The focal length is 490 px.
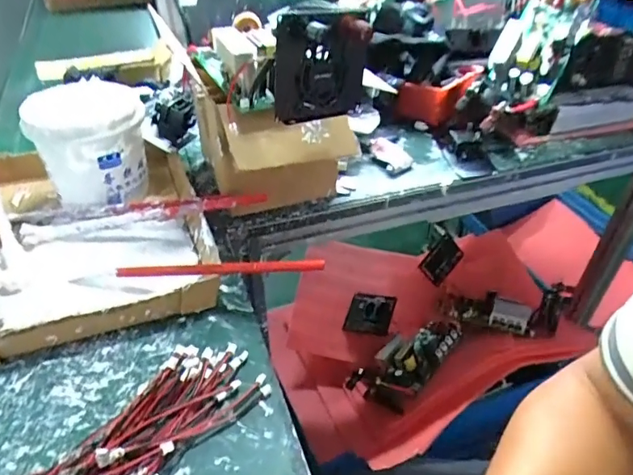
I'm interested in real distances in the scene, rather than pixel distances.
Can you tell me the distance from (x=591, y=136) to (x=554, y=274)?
91.1 centimetres

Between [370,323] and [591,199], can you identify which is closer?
[370,323]

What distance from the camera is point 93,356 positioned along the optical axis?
0.429 metres

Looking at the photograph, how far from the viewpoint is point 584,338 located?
3.217ft

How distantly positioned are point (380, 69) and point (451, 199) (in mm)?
260

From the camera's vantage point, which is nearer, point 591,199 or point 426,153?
point 426,153

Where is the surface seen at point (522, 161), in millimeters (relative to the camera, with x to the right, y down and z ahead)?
(279, -103, 664)

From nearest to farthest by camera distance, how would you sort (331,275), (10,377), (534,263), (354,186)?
(10,377) < (354,186) < (331,275) < (534,263)

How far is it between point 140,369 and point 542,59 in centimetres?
61.1

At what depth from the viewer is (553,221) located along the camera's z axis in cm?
140.7

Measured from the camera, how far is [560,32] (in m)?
0.696

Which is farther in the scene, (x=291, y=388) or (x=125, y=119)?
(x=291, y=388)

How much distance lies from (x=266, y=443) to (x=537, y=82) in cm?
58.9

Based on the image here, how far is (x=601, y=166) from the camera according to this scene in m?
0.713

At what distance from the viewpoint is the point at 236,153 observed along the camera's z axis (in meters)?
0.480

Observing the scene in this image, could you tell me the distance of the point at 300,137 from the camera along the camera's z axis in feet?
1.655

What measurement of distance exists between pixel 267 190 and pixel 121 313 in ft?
0.627

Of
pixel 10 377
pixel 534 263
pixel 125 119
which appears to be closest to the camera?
pixel 10 377

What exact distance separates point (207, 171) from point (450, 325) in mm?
605

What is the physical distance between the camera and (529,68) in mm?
655

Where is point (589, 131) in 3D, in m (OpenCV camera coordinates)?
(0.399, -0.155, 0.717)

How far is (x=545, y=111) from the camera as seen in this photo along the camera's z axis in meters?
0.692

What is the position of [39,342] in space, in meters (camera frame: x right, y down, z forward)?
(-0.241, 0.091, 0.424)
